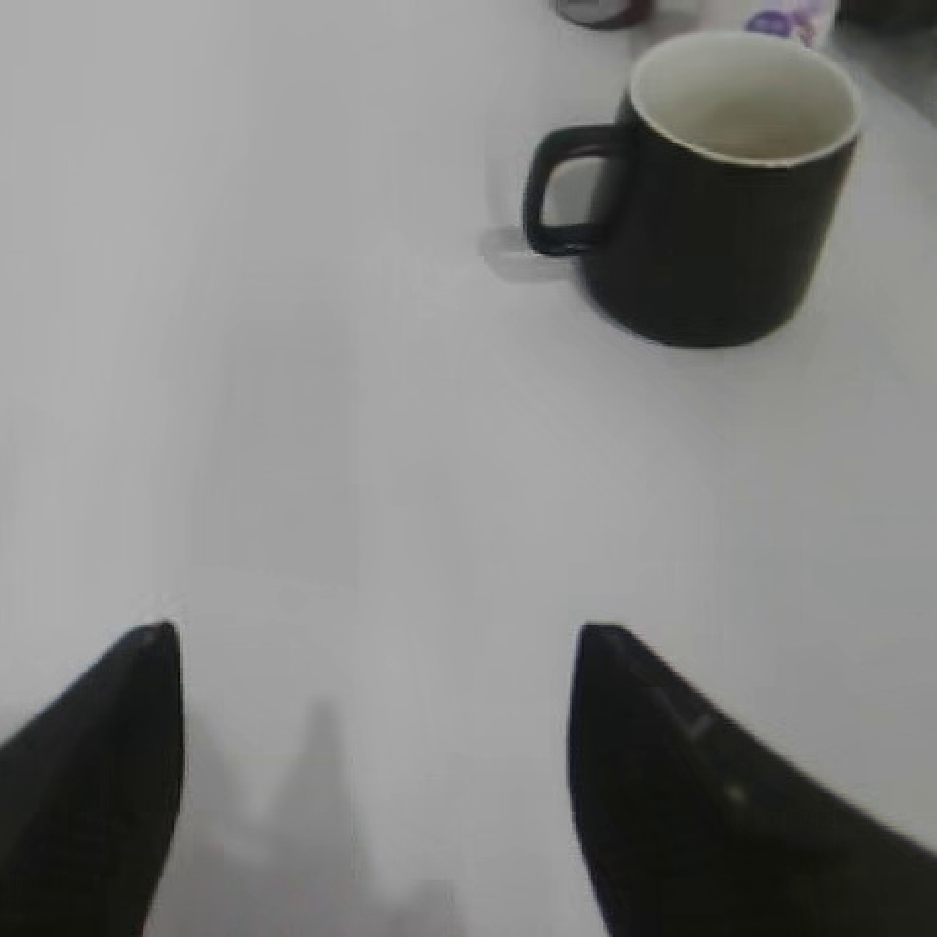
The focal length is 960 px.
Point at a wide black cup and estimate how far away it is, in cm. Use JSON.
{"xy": [721, 186], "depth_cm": 32.4}
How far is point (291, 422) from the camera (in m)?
0.359
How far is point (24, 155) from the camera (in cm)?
46.6
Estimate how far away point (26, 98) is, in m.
0.496
